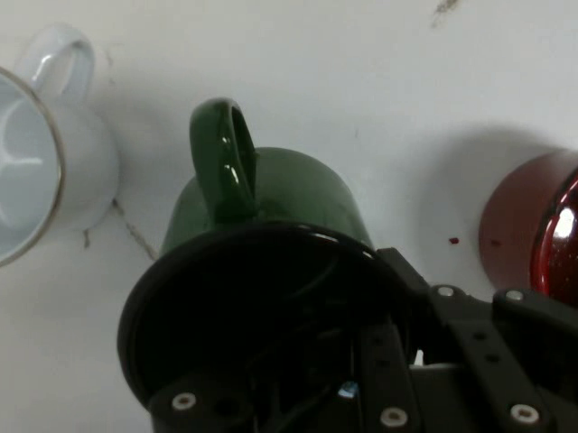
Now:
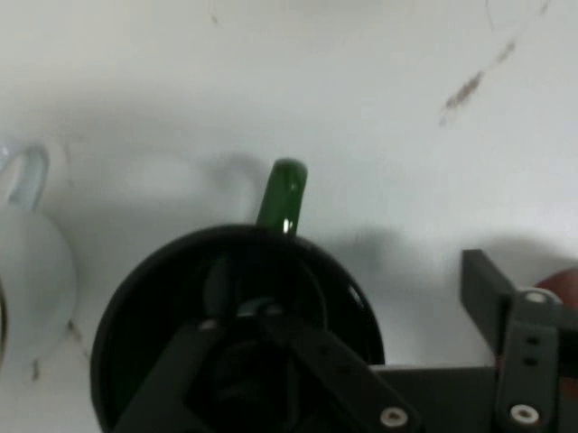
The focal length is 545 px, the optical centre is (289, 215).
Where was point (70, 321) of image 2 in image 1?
[115, 199]
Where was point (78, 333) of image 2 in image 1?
[121, 209]
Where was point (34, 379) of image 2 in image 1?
[86, 247]
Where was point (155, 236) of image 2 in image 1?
[183, 128]
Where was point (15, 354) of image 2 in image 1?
[72, 203]
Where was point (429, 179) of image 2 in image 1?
[420, 77]
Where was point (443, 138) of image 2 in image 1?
[434, 40]
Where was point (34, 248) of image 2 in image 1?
[84, 126]
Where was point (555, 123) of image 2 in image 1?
[535, 25]
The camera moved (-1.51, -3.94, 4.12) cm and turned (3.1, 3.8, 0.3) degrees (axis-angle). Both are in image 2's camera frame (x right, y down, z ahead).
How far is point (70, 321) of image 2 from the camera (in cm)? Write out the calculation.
Match in image 1: (115, 199)
Lens distortion: small
Without the rotation = (115, 199) rotated by (-3.1, -3.8, -0.3) degrees = (74, 230)
Shift in y = 230 − 321 = -91 px
Pixels from centre = 230 − 215 = 15 px
Depth = (focal length × move down − pixels from centre × move ahead) / shift = (545 × (-3.94) − 15 × 4.12) / (-91) = (-2147.3 − 61.8) / (-91) = -2209.1 / (-91) = 24.3 cm
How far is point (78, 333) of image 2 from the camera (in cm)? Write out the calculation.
Match in image 1: (121, 209)
Lens distortion: small
Without the rotation = (121, 209) rotated by (-3.1, -3.8, -0.3) degrees = (80, 240)
Shift in y = 240 − 333 = -93 px
Pixels from centre = 240 − 215 = 25 px
Depth = (focal length × move down − pixels from centre × move ahead) / shift = (545 × (-3.94) − 25 × 4.12) / (-93) = (-2147.3 − 103) / (-93) = -2250.3 / (-93) = 24.2 cm
